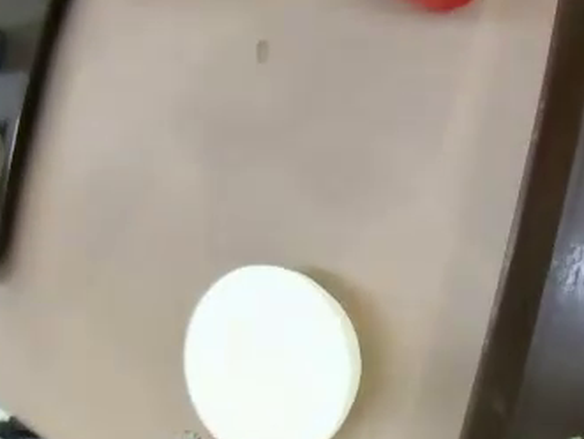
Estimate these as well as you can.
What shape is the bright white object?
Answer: Round, like a disc.
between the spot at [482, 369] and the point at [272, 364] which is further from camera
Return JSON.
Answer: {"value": "point at [272, 364]"}
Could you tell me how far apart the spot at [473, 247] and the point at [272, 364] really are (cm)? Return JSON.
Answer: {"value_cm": 13.2}
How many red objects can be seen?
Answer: There is one red object, only partly in view.
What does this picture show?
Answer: A slightly blurry view of a beige surface with a bright, pale object on it, dark edges at the sides and a bit of something red at the top.
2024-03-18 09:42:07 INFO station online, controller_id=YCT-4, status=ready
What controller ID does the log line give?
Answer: The controller ID is YCT-4.
